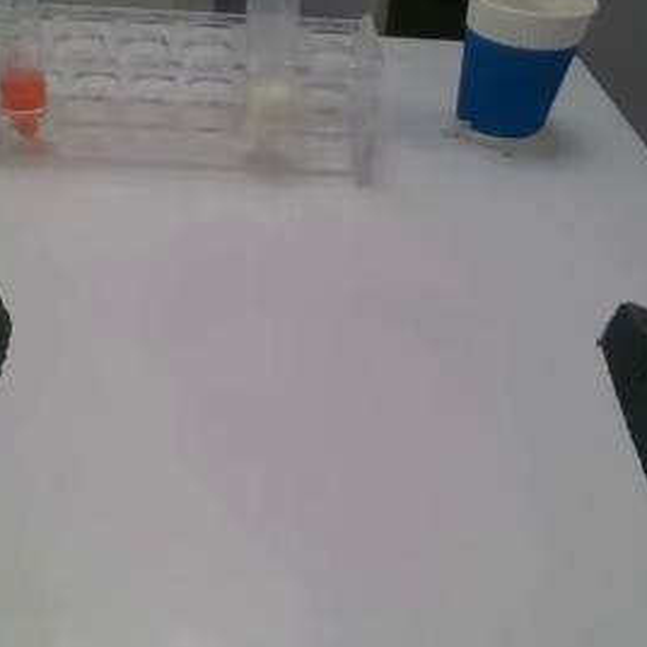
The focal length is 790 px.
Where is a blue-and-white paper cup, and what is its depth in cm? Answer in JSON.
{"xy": [527, 10], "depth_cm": 50.6}
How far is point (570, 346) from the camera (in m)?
0.38
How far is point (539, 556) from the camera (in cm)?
29.1
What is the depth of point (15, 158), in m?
0.48
